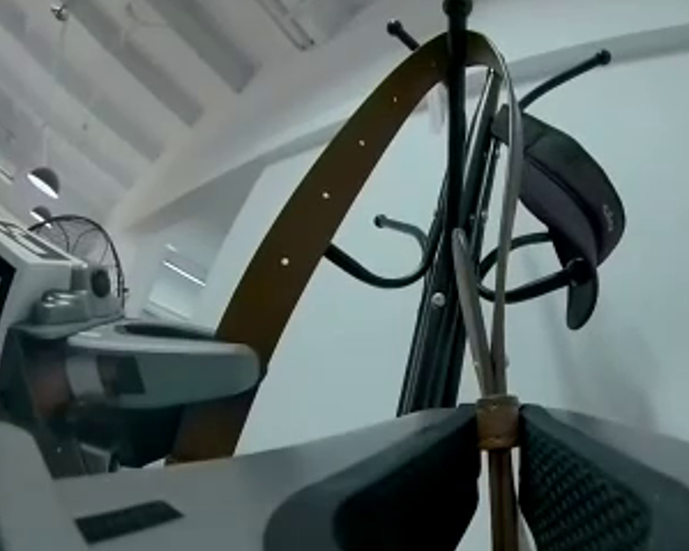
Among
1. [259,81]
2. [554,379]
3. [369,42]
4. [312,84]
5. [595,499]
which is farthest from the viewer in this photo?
[259,81]

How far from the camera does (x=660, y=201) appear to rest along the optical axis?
0.418 m

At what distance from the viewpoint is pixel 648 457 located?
2.11 inches

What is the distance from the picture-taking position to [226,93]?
12.201ft

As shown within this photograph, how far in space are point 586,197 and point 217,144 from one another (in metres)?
2.911

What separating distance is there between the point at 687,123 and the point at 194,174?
299.1 centimetres

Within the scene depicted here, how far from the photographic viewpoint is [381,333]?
744 mm

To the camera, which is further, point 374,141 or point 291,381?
point 291,381

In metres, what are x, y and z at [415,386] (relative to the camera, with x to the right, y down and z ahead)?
(0.056, 0.095, 0.293)

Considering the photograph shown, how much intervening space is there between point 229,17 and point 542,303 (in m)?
3.707

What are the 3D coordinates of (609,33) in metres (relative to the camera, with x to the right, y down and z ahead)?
(0.631, -0.646, 0.591)

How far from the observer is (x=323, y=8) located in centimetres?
226.6

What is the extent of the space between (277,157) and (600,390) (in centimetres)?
167.7

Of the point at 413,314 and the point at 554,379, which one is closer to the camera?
the point at 554,379

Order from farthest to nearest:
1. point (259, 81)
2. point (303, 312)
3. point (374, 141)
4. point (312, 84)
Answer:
point (259, 81) → point (312, 84) → point (303, 312) → point (374, 141)

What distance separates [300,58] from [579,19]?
2.340m

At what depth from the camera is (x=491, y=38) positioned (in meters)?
0.935

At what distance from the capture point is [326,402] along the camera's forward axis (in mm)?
773

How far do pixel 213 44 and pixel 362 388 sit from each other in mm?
3879

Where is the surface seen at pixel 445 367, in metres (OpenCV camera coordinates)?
(0.082, 0.081, 0.290)

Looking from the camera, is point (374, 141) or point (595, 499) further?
point (374, 141)

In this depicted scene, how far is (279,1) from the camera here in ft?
7.437

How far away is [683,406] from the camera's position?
30.1 cm
